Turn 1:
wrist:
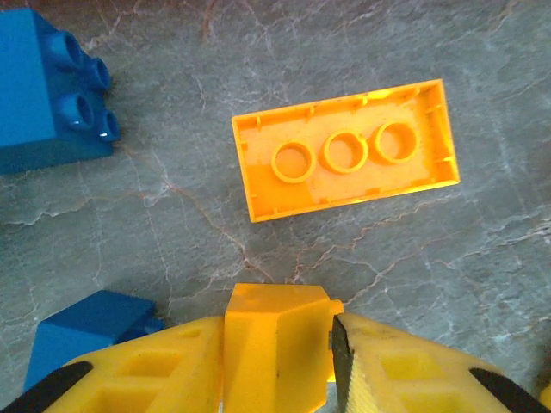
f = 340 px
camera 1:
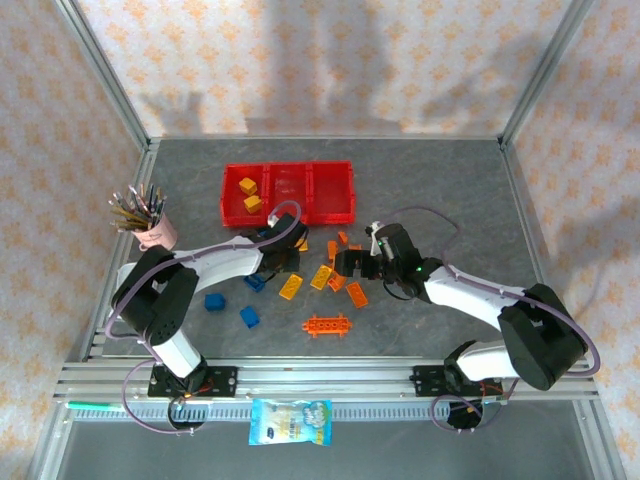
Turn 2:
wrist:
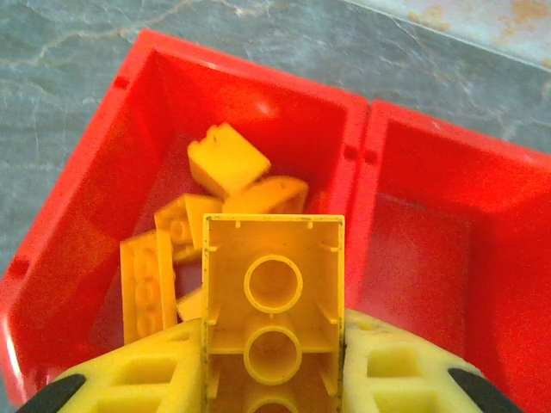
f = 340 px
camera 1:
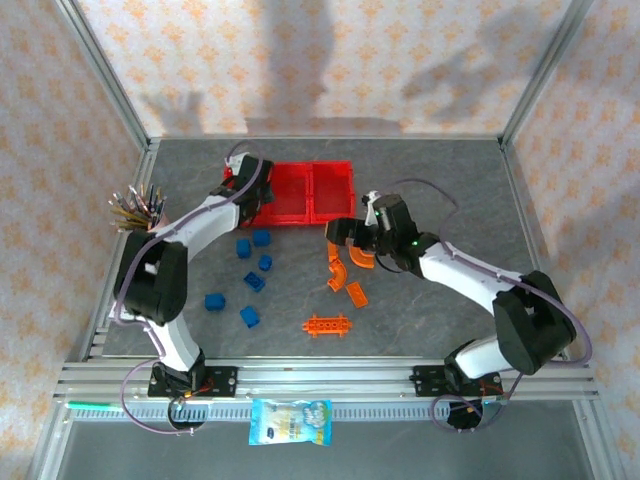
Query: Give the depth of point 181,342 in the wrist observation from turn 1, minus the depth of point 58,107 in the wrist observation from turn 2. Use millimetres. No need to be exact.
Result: -158 mm.
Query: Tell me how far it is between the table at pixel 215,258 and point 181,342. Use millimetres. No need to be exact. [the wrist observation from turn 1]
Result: 40 mm.
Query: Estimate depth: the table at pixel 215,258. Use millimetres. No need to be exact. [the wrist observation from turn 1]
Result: 113 mm.
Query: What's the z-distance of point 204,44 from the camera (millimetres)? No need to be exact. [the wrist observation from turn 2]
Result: 268 mm.
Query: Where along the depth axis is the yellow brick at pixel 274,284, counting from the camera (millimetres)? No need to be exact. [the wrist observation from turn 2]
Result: 82 mm.
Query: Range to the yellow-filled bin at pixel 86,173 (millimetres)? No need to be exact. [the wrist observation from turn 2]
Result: 140 mm.
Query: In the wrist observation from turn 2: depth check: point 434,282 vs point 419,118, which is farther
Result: Point 434,282.
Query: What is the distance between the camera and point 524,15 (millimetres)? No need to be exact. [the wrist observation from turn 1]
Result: 114 mm.
